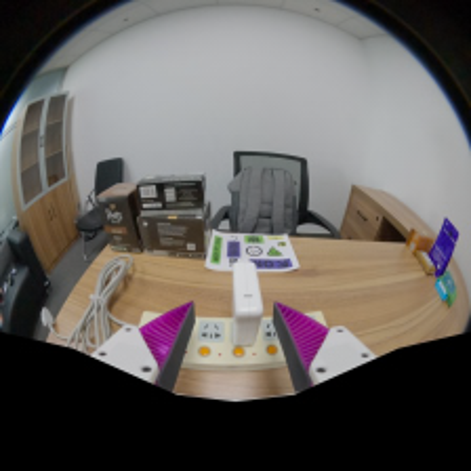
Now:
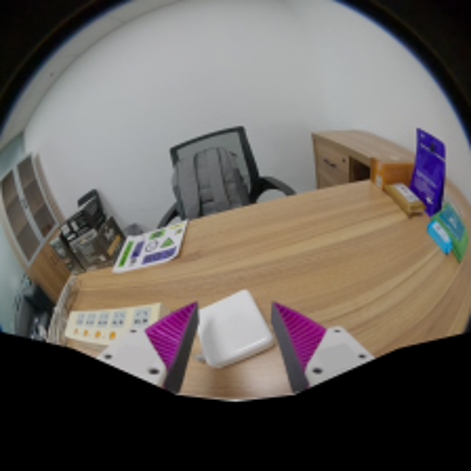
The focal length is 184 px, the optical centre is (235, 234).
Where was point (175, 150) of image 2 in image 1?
[238, 155]
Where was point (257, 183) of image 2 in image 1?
[303, 215]
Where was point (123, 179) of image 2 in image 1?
[156, 160]
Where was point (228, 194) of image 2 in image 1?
[284, 217]
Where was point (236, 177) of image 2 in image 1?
[293, 204]
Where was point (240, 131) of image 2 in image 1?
[303, 162]
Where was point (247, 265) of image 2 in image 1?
[356, 288]
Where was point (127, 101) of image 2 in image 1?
[192, 84]
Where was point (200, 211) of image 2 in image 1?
[256, 224]
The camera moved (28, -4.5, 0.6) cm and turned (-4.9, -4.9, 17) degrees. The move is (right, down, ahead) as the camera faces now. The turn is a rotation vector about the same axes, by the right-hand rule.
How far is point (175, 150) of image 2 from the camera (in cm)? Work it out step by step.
In image 1: (238, 155)
Lens distortion: too large to triangulate
Estimated depth ≈ 86.1 cm
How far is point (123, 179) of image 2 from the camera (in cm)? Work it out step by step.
In image 1: (156, 160)
Lens distortion: too large to triangulate
Estimated depth ≈ 136.9 cm
